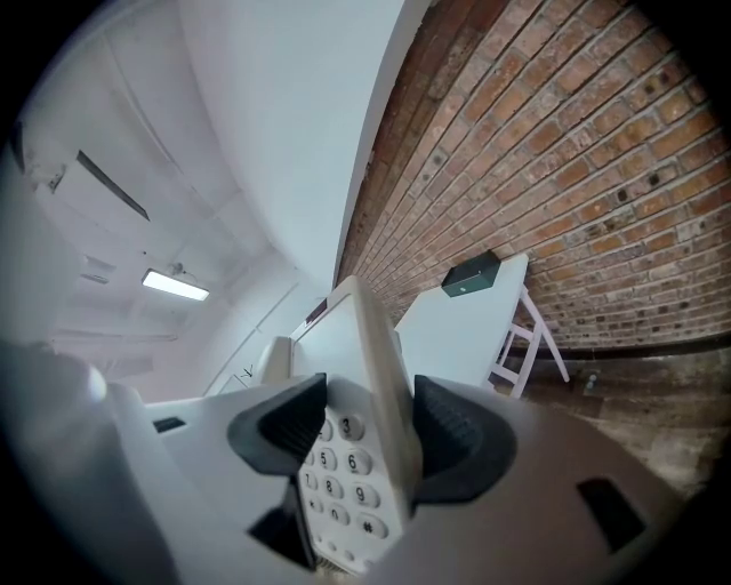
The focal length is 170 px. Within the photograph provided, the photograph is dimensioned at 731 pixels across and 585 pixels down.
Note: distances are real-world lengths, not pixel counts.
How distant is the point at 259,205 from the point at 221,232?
0.955 metres

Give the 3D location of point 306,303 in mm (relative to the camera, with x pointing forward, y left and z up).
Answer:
(3443, 1257, -239)

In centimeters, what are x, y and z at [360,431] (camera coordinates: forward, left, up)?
(8.4, 0.4, -8.1)

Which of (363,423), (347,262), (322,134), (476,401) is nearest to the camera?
(476,401)

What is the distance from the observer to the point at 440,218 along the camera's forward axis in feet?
2.202

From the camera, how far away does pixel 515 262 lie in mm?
515

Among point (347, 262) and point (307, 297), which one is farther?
point (307, 297)

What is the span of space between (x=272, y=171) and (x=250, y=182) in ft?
2.388

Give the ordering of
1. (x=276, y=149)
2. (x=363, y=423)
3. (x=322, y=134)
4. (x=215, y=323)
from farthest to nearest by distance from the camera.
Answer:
(x=215, y=323)
(x=276, y=149)
(x=322, y=134)
(x=363, y=423)

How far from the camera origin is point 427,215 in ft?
2.308

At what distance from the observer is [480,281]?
58.2 centimetres

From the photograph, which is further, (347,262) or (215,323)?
(215,323)

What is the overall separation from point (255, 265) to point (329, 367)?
400.2cm

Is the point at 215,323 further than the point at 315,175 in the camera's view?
Yes

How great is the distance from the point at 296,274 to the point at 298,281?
15.9cm

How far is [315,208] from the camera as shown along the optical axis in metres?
1.013

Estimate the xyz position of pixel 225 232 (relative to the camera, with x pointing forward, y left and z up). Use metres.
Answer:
(2.142, 2.189, 0.915)

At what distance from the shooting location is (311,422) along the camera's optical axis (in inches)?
3.53

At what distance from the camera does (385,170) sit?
2.150ft

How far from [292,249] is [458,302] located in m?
2.339

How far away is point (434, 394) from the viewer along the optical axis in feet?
0.259

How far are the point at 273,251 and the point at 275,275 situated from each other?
54.5 centimetres

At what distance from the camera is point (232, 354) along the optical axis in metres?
2.900
